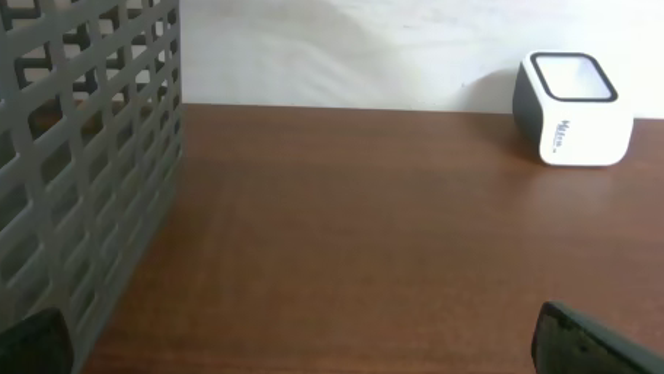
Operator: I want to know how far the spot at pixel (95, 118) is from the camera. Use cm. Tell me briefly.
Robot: Depth: 24.3 centimeters.
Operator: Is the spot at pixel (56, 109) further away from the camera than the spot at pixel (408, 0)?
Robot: Nope
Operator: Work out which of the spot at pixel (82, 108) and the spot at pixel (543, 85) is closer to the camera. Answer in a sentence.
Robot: The nearer one is the spot at pixel (82, 108).
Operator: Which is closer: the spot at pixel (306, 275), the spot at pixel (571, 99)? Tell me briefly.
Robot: The spot at pixel (306, 275), it seems.
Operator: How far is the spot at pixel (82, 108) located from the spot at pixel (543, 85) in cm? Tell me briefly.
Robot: ~45.2 centimeters
